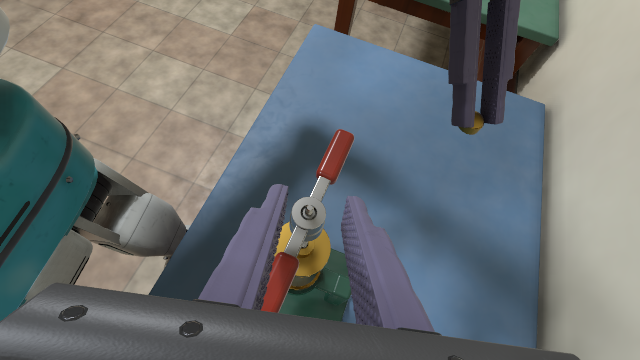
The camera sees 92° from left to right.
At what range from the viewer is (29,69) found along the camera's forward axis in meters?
1.533

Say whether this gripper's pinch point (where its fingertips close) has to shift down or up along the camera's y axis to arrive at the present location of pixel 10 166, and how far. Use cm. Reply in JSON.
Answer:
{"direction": "up", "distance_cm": 2.9}

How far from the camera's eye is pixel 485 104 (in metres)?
0.336

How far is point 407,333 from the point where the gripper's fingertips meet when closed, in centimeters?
13.6

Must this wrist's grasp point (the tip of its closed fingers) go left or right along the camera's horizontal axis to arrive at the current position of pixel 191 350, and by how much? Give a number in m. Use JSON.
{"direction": "left", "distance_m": 0.022}

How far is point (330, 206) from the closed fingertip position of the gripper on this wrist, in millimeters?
365

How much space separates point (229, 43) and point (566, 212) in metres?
1.734

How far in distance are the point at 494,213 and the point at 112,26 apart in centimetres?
206.5

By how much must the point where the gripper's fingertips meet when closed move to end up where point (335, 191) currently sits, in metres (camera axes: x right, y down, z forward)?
(0.032, 0.003, 0.378)

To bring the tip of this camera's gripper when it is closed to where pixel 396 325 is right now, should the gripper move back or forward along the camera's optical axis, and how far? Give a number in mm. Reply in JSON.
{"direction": "back", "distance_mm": 115}

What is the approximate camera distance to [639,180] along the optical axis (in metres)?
0.449

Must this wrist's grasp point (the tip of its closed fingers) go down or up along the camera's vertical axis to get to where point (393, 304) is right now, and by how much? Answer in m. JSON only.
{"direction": "down", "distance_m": 0.022}

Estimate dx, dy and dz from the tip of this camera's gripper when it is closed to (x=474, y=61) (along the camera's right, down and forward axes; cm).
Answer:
(15.2, -13.2, 9.4)

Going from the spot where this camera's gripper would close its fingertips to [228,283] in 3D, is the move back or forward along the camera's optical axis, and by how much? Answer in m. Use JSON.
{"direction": "back", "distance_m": 0.109}

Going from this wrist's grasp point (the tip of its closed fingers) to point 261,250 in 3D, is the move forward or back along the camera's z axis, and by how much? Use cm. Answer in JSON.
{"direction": "back", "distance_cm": 8.6}

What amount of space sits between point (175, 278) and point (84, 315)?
47.7 centimetres

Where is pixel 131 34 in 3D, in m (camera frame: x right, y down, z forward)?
(-1.031, -0.796, 1.707)

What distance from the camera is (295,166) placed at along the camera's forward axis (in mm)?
601

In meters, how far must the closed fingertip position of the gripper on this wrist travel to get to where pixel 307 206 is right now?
0.018

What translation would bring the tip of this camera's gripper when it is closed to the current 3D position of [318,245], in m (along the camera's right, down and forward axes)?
(0.002, 0.049, 0.114)
